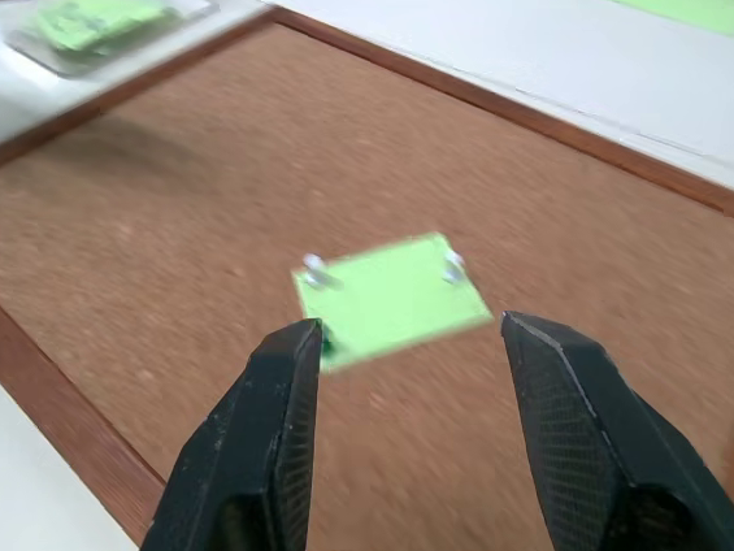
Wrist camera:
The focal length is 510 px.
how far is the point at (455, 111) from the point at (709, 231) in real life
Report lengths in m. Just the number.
0.151

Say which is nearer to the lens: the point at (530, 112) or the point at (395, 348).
point at (395, 348)

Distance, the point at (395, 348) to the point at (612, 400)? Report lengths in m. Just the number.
0.140

